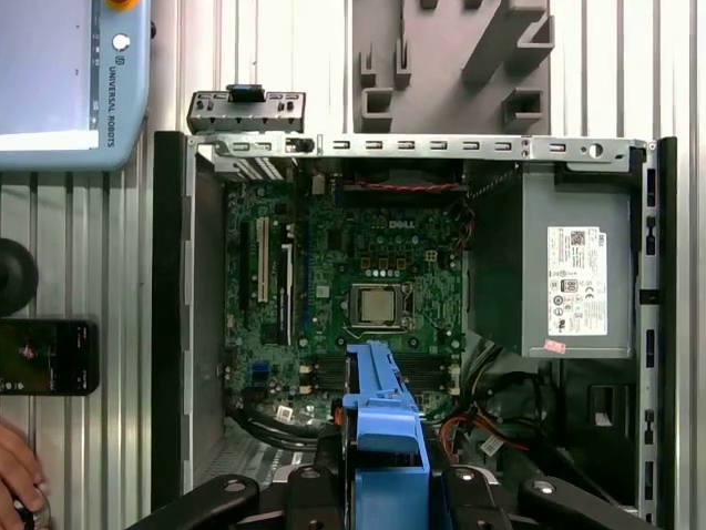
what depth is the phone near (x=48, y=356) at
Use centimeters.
around 45.6 cm

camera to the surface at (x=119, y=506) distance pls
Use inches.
around 18.4 in

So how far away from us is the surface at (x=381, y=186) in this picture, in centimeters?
around 30.6 cm

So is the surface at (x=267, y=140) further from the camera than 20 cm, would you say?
yep

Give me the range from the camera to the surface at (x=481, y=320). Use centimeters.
around 41.5 cm

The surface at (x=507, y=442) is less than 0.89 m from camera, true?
yep

